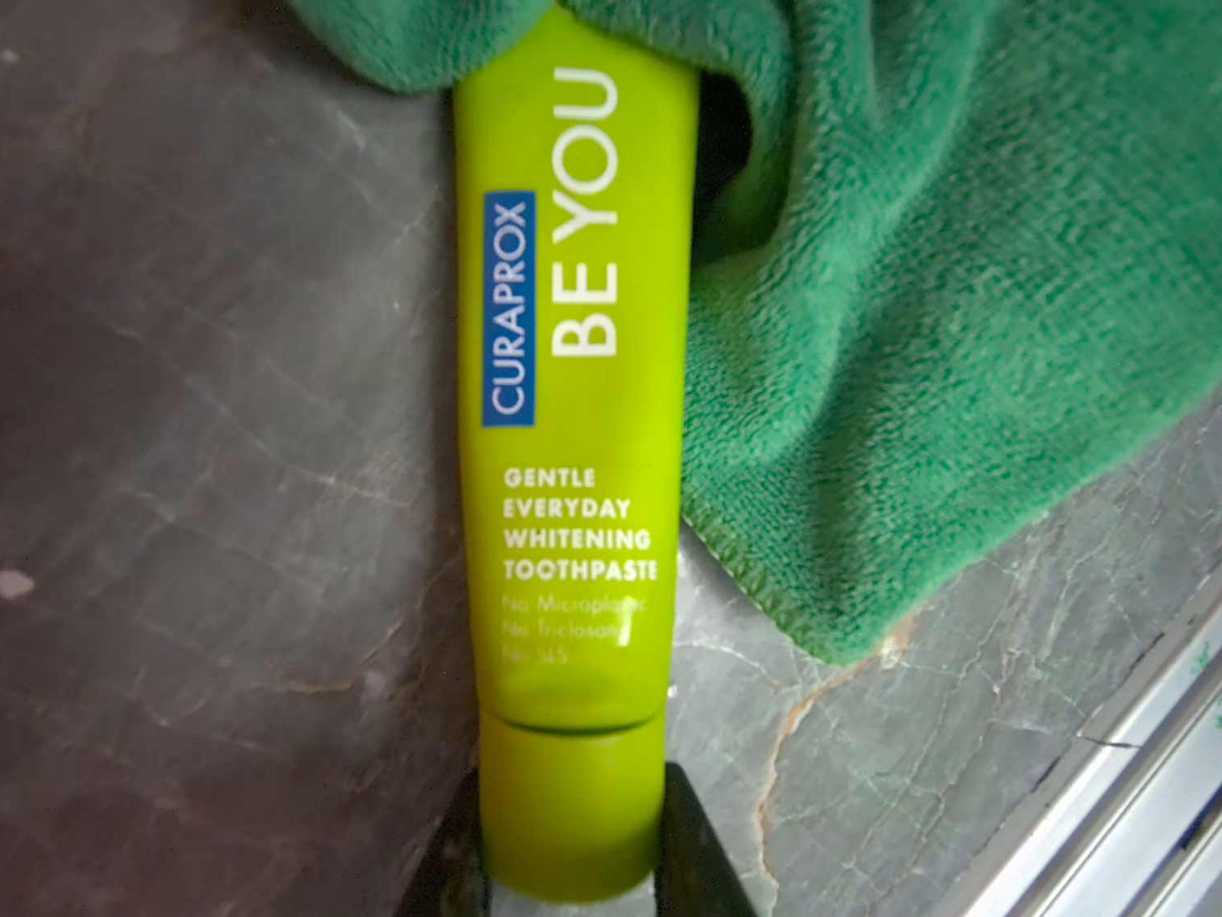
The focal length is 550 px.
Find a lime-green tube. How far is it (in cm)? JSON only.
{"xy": [578, 113], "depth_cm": 7.9}
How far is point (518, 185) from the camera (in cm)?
8.0
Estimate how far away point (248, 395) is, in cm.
8.7
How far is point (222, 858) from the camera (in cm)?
9.1
